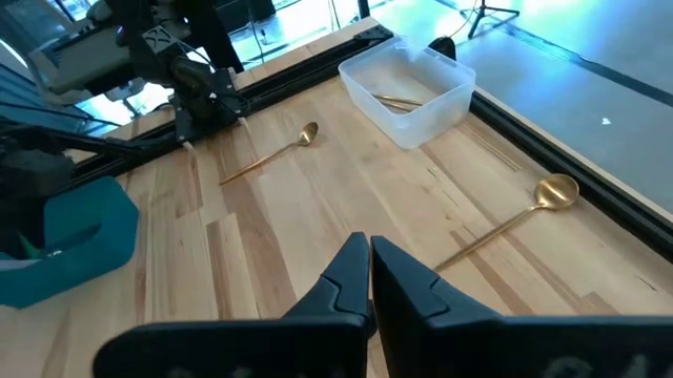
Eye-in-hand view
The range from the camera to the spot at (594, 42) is 1869 mm.
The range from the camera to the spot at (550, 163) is 386 mm.
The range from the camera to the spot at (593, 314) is 286 mm.
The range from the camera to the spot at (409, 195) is 419 mm.
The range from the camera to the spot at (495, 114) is 453 mm.
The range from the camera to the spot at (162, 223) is 499 mm.
